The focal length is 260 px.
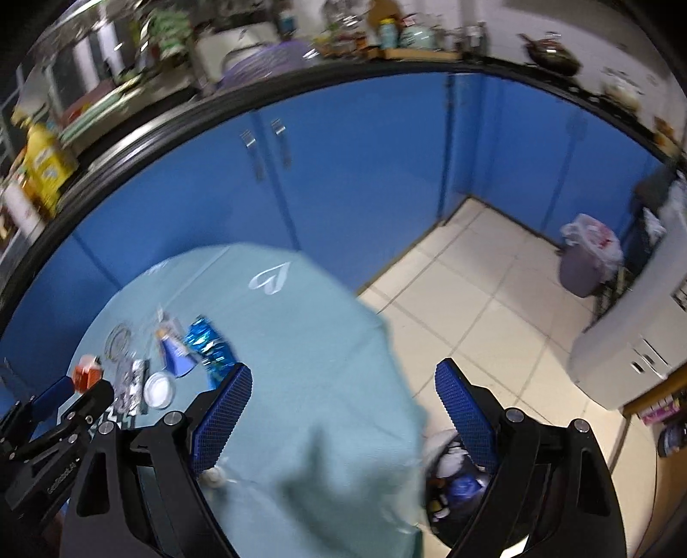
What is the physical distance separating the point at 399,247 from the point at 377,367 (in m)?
0.847

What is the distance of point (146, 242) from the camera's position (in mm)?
349

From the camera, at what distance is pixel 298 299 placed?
27.9 centimetres

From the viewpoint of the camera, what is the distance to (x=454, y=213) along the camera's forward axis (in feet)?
3.995

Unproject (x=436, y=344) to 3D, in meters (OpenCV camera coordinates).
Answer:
(0.310, 0.176, 0.836)

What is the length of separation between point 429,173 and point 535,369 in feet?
2.637

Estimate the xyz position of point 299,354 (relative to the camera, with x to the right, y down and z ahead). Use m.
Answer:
(-0.040, 0.058, 0.240)

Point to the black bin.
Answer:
(455, 481)

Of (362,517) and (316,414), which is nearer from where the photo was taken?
(362,517)

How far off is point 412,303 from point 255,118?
2.574 feet

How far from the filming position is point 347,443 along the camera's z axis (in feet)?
0.611

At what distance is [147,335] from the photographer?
0.271 metres

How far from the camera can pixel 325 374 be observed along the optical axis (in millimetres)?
225

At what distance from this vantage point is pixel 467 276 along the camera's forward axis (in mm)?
986

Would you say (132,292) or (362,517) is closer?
(362,517)

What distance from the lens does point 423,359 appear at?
2.662ft

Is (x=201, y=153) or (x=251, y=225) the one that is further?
(x=251, y=225)

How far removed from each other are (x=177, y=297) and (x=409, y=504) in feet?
1.147
